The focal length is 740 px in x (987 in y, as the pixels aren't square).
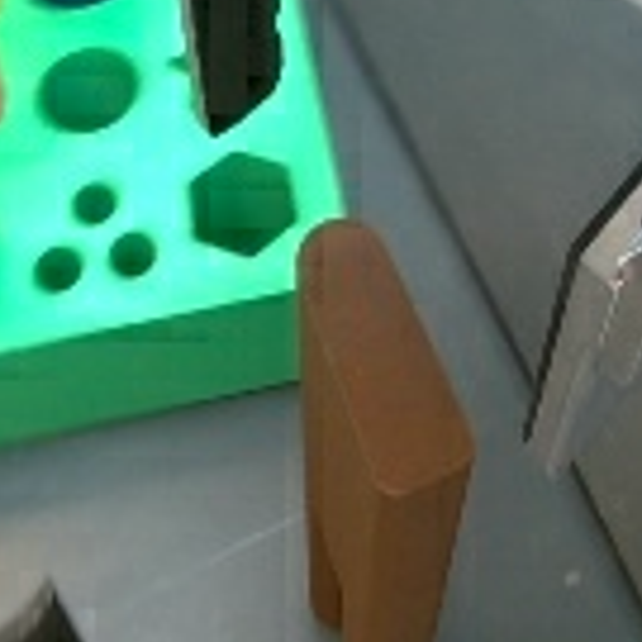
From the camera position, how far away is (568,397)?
4.80 inches

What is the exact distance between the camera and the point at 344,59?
47.0 centimetres

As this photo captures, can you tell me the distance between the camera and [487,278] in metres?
0.37

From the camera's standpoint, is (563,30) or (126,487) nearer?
(126,487)

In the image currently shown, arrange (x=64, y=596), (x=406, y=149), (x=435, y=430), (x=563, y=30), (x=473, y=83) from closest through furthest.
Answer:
1. (x=435, y=430)
2. (x=64, y=596)
3. (x=563, y=30)
4. (x=473, y=83)
5. (x=406, y=149)

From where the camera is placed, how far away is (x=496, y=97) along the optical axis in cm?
38.3

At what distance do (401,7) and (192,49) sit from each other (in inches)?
12.62

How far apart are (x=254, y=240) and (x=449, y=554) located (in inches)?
8.78

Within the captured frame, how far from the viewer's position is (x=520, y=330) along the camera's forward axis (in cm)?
35.1

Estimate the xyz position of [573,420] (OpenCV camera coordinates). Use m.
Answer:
(0.043, 0.013, 0.124)

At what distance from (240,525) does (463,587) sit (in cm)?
9.7

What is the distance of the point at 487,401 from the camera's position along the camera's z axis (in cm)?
34.6

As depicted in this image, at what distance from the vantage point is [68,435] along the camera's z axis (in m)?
0.34

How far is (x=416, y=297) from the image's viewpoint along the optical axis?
37.8 centimetres

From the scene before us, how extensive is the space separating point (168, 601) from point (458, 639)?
0.389 ft

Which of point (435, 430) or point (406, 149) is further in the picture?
point (406, 149)

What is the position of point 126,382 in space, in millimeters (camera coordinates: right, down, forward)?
(-85, 21, 329)

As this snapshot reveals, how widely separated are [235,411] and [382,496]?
19.7cm

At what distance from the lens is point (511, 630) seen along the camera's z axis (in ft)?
0.96

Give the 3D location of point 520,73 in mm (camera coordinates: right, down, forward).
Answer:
(101, -93, 375)

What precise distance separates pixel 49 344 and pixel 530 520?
20.9 centimetres

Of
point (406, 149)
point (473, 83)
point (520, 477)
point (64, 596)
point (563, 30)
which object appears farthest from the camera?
point (406, 149)

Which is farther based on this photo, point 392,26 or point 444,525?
point 392,26
